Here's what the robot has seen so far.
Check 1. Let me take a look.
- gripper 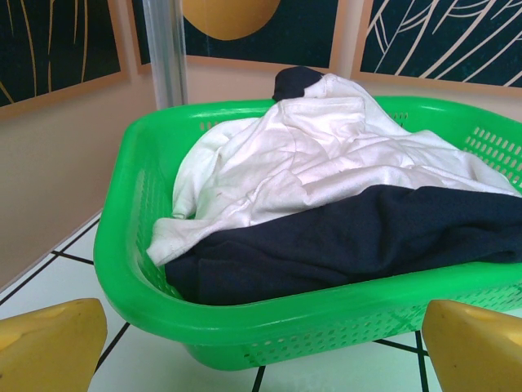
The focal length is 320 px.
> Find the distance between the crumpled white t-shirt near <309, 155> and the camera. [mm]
285 mm.
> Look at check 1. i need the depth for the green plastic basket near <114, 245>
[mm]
152 mm.
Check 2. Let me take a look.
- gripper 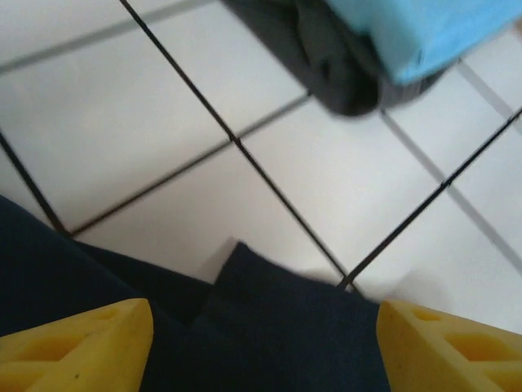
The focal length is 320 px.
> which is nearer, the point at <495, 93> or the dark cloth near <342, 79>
The dark cloth near <342, 79>.
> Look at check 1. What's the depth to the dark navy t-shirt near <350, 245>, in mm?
171 mm.
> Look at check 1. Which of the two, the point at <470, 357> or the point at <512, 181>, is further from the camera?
The point at <512, 181>.
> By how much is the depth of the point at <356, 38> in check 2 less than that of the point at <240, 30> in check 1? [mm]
269 mm.
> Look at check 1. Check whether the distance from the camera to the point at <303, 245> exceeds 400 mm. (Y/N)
N.
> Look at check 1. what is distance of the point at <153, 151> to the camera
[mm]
289 mm.
